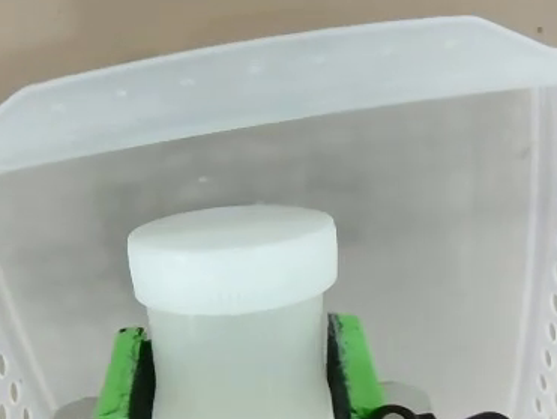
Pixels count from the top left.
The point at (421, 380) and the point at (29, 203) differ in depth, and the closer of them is the point at (29, 203).
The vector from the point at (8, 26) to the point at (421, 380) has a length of 18.9 cm.
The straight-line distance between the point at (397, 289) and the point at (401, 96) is 11.1 cm.
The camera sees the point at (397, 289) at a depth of 18.2 cm.
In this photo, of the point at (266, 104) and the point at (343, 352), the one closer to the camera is the point at (266, 104).
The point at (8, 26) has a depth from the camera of 13.9 cm.
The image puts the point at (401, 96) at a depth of 8.2 cm.
